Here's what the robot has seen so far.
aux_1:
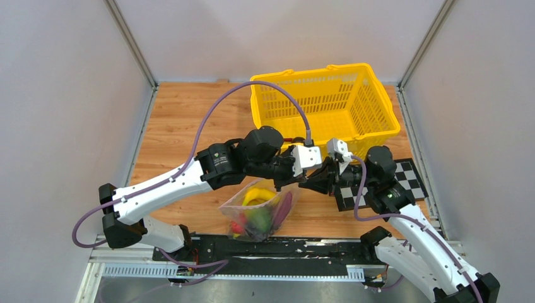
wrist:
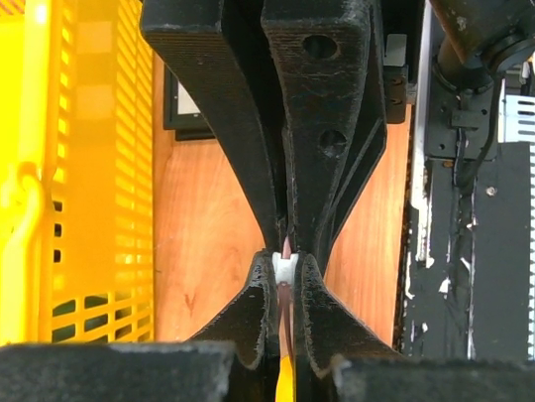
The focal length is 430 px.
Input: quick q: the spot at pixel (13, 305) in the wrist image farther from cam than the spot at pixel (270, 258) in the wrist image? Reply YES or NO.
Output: YES.
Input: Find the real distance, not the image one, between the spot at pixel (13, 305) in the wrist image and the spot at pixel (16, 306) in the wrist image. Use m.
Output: The spot at pixel (13, 305) in the wrist image and the spot at pixel (16, 306) in the wrist image are 0.001 meters apart.
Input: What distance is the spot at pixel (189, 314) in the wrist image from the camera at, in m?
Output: The range from the camera to the spot at pixel (189, 314) in the wrist image is 0.430 meters.
